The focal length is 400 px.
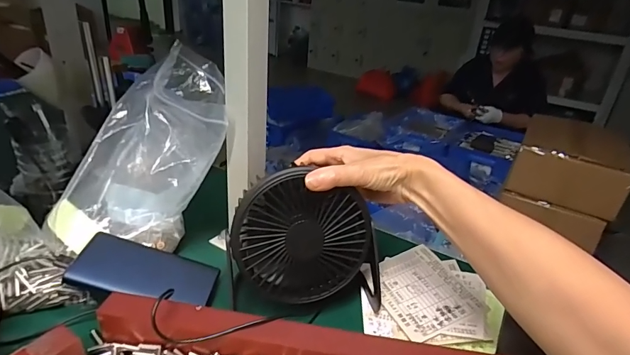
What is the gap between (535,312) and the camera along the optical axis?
275mm

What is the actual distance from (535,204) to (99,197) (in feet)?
4.086

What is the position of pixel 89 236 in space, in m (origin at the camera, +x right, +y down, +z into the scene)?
(-0.228, 0.060, 0.406)

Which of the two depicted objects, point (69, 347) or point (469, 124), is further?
point (469, 124)

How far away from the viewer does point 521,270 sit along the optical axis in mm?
284

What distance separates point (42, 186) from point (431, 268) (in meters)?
0.472

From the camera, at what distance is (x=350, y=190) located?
0.362 meters

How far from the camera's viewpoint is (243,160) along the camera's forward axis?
1.337 ft

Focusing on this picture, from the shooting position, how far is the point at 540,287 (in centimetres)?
27.0

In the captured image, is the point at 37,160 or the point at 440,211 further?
the point at 37,160

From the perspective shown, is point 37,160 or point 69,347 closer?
point 69,347

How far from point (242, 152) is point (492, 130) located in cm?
188.2

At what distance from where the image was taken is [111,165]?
0.437 metres

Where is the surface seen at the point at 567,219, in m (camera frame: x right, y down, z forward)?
(0.774, 0.129, 1.203)

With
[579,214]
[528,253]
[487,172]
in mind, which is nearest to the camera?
[528,253]

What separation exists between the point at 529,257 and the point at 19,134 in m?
0.541

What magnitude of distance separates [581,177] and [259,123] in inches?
43.49

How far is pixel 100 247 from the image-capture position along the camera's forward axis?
1.294 ft

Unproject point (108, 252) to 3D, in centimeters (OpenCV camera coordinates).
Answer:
(-20.3, 7.4, 39.4)

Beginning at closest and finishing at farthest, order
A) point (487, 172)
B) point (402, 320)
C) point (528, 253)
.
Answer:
point (528, 253) < point (402, 320) < point (487, 172)

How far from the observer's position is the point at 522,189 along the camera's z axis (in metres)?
1.325

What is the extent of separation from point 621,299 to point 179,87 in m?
0.466

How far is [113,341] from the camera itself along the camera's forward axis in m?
0.353
